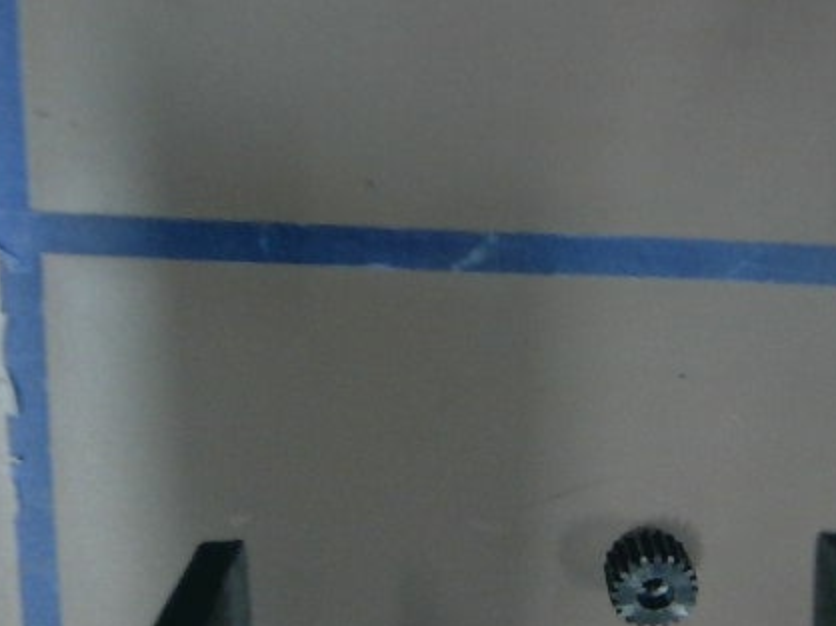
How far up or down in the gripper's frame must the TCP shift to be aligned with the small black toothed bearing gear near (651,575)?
3.6 centimeters down

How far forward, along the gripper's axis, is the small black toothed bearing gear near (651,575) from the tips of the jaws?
6.3 centimeters

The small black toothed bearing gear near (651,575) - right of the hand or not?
Yes

